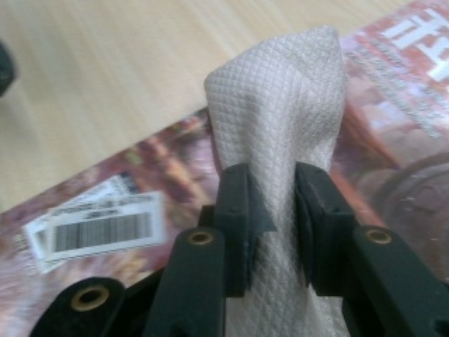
Query: Using clock directions with 12 straight ahead, is the barcode label @ 110,225 nearer 3 o'clock or 9 o'clock for someone in front of the camera facing it?
Result: 3 o'clock.
Query: I want a half-size crop that includes the barcode label @ 110,225. Which half do I discard, left or right?
Result: Right.
